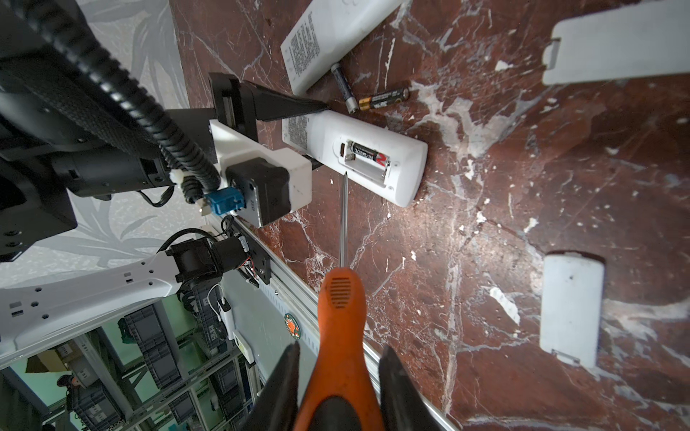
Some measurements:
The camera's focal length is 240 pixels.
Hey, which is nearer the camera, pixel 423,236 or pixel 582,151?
pixel 582,151
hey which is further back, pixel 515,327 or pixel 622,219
pixel 515,327
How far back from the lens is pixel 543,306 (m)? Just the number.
0.152
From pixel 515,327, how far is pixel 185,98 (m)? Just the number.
0.769
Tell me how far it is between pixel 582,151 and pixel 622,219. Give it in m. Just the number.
0.037
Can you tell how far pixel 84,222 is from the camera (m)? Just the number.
0.595
